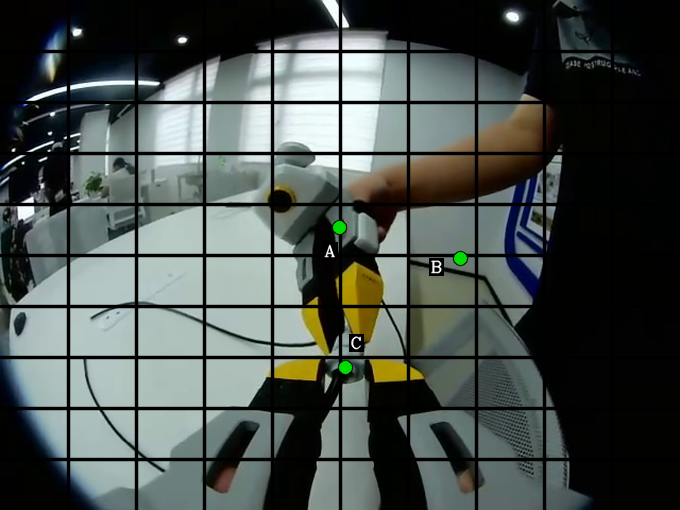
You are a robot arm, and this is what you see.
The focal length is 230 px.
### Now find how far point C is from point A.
0.11 metres

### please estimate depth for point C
0.11 metres

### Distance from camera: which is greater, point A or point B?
point B

